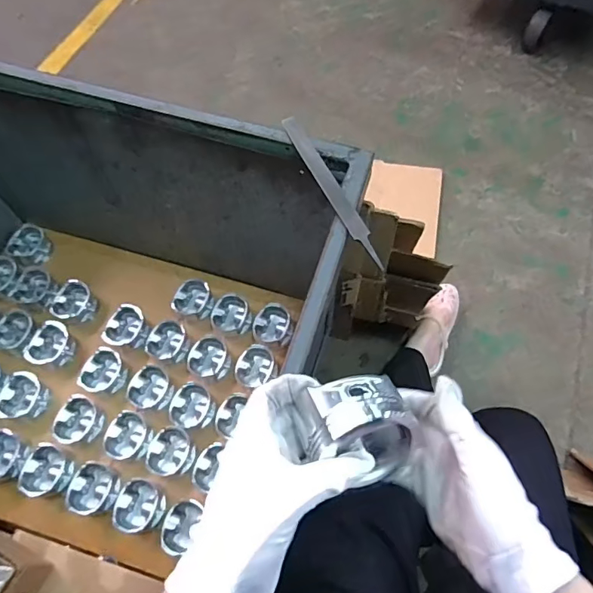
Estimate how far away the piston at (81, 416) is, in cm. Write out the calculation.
Edge pixels: (94, 403), (58, 442)
Real size: about 9.0 cm
Apparent size = sqrt((94 - 58)^2 + (442 - 403)^2) = 53 px
Focal length: about 470 px
Depth = focal length * real size / apparent size = 470 * 9.0 / 53 = 79.8 cm
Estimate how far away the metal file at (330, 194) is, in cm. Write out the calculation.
Edge pixels: (285, 118), (384, 271)
Real size: about 21.4 cm
Apparent size = sqrt((384 - 285)^2 + (271 - 118)^2) = 182 px
Depth = focal length * real size / apparent size = 470 * 21.4 / 182 = 55.3 cm
